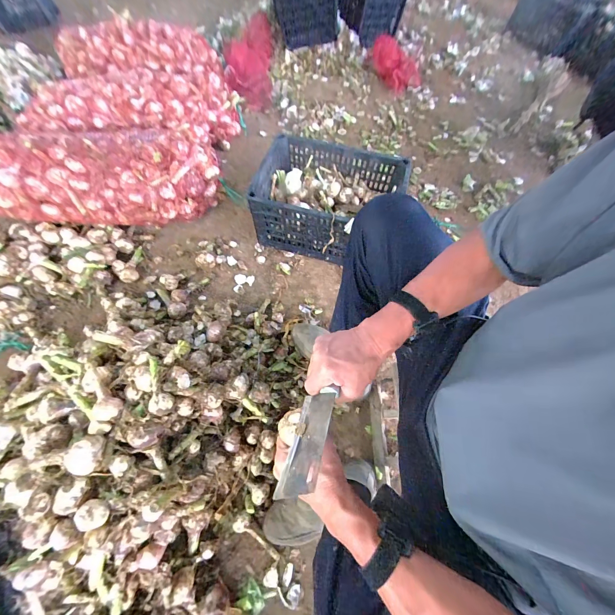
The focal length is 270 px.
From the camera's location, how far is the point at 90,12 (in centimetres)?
164.4

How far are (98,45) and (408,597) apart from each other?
1893mm

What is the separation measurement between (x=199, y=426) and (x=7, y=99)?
162.2 cm

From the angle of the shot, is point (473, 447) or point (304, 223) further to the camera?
point (304, 223)

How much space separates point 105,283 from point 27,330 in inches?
9.32

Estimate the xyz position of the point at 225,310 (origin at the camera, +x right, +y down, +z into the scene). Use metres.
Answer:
(-0.251, 0.009, 0.827)

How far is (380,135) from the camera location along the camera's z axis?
130.4cm

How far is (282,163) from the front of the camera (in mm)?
917

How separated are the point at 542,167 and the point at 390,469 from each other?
1454 millimetres

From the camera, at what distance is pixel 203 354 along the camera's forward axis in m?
0.666

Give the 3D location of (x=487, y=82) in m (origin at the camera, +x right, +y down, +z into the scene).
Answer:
(1.097, -1.372, 1.637)

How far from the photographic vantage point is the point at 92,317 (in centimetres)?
85.2

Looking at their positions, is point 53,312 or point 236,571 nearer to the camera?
point 236,571

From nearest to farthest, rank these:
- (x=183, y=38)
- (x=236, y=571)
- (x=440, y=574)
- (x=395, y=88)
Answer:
(x=440, y=574) → (x=236, y=571) → (x=183, y=38) → (x=395, y=88)

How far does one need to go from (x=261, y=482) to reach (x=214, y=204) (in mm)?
922

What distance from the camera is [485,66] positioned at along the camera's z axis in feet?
5.523

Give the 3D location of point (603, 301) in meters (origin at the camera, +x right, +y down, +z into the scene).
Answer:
(0.227, -0.005, 0.206)

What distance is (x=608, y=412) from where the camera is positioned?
190mm

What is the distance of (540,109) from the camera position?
4.768 feet

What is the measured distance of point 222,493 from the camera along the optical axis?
0.645 metres

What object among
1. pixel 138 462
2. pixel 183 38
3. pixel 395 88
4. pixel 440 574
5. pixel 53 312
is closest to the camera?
pixel 440 574

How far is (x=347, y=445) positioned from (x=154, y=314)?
652 mm
